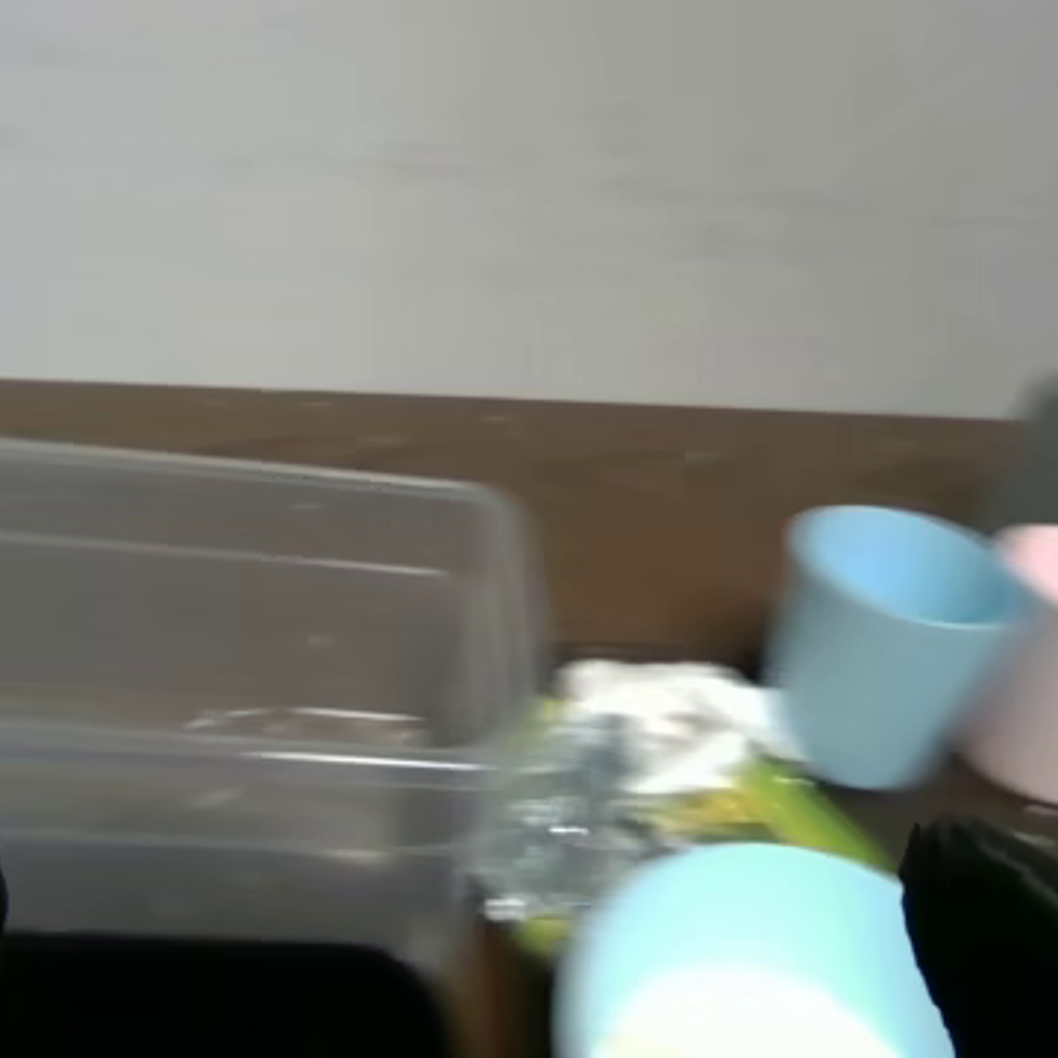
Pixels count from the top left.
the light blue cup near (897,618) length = 10.1 cm
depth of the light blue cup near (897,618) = 29.4 cm
